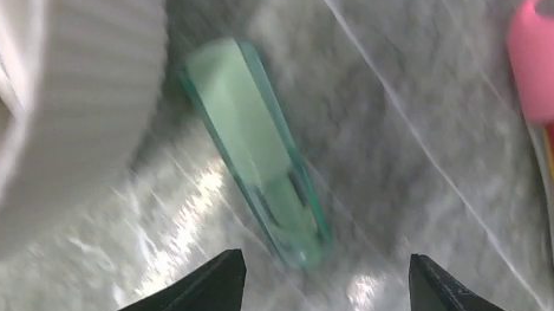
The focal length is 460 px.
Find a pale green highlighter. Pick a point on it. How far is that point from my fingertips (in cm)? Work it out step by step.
Where the fingertips would meet: at (326, 262), depth ≈ 14.9 cm
Pale green highlighter: at (223, 77), depth ≈ 15.5 cm
Ahead = object depth - fingertip depth = 15.5 - 14.9 = 0.6 cm
Right of the fingertips ≈ -3.5 cm
Down from the fingertips ≈ -6.1 cm
Straight-line distance = √(ahead² + right² + down²) = √(0.6² + (-3.5)² + (-6.1)²) = 7.1 cm
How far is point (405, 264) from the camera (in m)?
0.187
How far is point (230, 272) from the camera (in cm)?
13.3
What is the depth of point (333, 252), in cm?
18.4
